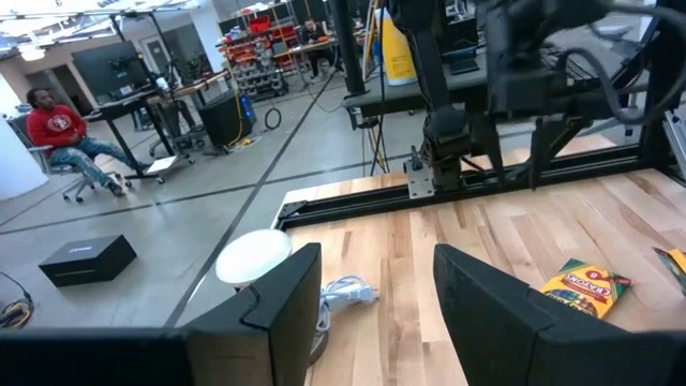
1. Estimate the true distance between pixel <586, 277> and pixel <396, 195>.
0.4 m
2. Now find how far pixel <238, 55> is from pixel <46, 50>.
2.5 m
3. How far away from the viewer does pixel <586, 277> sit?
0.4 m
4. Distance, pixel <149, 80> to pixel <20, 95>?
2.5 m
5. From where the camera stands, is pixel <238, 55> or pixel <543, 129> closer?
Pixel <543, 129>
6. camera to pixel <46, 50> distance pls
4.6 m
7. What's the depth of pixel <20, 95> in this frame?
4.7 m
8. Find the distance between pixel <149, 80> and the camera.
3.7 m
